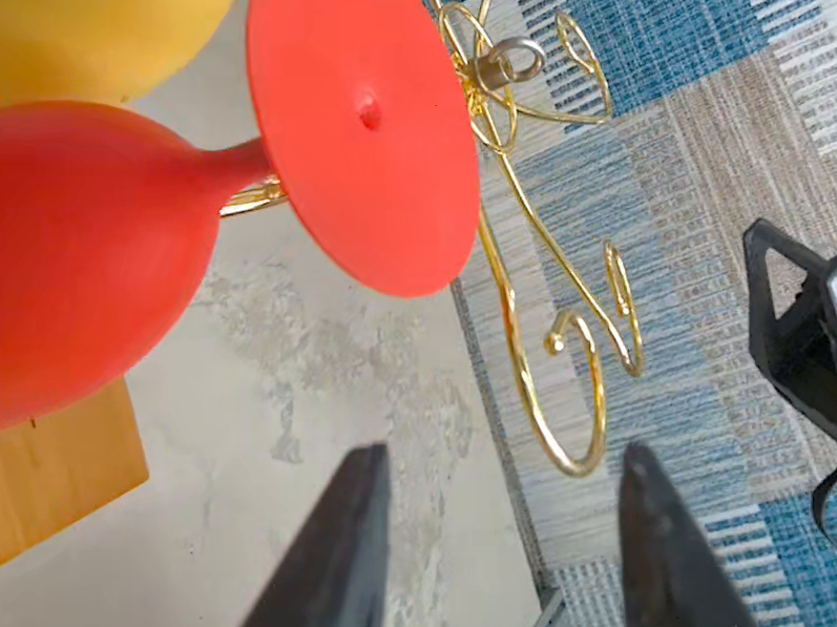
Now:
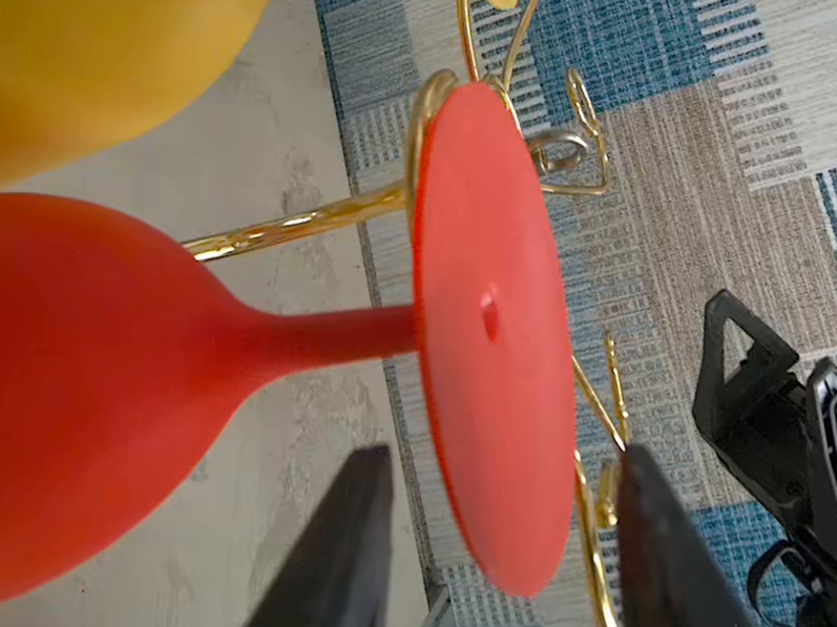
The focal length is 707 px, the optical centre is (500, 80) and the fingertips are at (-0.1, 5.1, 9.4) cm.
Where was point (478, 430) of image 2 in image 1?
[355, 207]
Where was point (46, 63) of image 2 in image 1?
[68, 13]
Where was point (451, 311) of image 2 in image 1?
[308, 100]
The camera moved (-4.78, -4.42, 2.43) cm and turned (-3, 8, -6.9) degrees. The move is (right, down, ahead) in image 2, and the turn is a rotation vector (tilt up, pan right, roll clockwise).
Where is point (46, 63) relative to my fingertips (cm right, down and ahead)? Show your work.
Match in image 1: (68, 13)
Lens distortion: small
Without the rotation = (68, 13) rotated by (3, -8, 6.9) degrees = (-70, -97)
Shift in y = -97 - 63 = -160 px
Pixels from centre = -97 - 80 = -177 px
Depth = (focal length * move down - pixels from centre * move ahead) / shift = (707 * (-4.42) - (-177) * 2.43) / (-160) = (-3124.94 - (-430.11)) / (-160) = -2694.83 / (-160) = 16.8 cm
Right of the camera = (x - centre x) * depth / focal length = (46 - 500) * 16.8 / 707 = -10.8 cm
Down from the camera = (y - centre y) * depth / focal length = (63 - 80) * 16.8 / 707 = -0.4 cm
From the fingertips = (right, down, depth) - fingertips = (-10.8, -0.4, 16.8) - (-0.1, 5.1, 9.4) = (-10.7, -5.5, 7.4) cm
Is that point where the fingertips would close? no
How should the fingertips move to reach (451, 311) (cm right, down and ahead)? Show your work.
Match in image 1: (308, 100)
Lens distortion: small
Without the rotation = (308, 100) rotated by (3, -8, 6.9) degrees = (198, 33)
Shift in y = 33 - 311 = -278 px
Pixels from centre = 33 - 80 = -47 px
Depth = (focal length * move down - pixels from centre * move ahead) / shift = (707 * (-4.42) - (-47) * 2.43) / (-278) = (-3124.94 - (-114.21)) / (-278) = -3010.73 / (-278) = 10.8 cm
Right of the camera ~ -0.8 cm
Down from the camera ~ 3.3 cm
From the fingertips = (right, down, depth) - fingertips = (-0.8, 3.3, 10.8) - (-0.1, 5.1, 9.4) = (-0.7, -1.8, 1.4) cm
Is that point where the fingertips would close? no
